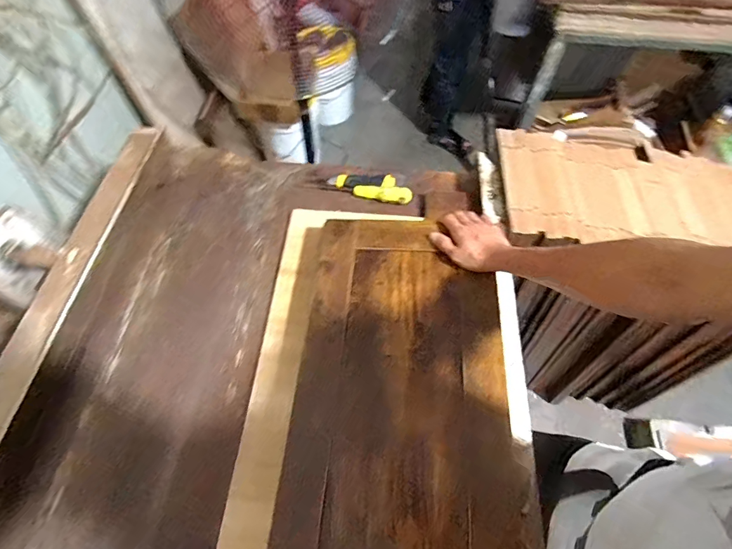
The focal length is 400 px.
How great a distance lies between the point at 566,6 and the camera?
1.201m

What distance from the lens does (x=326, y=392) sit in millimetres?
550

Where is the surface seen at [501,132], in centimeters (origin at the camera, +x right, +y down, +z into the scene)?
(30.9, -32.5, 90.6)

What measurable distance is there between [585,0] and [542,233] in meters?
0.911

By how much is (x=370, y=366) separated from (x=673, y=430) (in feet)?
4.285

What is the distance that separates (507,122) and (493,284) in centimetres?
185.1

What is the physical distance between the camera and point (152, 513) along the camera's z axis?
55.3 centimetres

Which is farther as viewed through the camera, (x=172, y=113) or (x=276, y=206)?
(x=172, y=113)

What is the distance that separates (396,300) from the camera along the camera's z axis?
644 millimetres

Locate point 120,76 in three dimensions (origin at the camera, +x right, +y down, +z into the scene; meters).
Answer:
(-0.741, -0.598, 1.197)

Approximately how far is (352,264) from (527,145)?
0.519 metres

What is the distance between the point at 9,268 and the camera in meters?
0.730

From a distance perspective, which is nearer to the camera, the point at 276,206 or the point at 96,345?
the point at 96,345

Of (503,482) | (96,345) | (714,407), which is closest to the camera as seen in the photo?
(503,482)

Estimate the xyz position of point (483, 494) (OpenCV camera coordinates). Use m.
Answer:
(0.149, 0.279, 0.504)

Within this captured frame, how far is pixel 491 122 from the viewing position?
2.154 meters

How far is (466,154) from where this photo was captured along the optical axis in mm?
2277

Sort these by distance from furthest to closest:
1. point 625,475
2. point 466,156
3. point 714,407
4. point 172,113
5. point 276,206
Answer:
1. point 466,156
2. point 714,407
3. point 172,113
4. point 276,206
5. point 625,475

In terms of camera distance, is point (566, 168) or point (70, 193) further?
point (70, 193)

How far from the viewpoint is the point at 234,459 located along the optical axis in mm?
591

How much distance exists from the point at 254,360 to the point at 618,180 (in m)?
0.822

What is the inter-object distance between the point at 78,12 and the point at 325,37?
1.163 meters

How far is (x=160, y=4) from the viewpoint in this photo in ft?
4.162
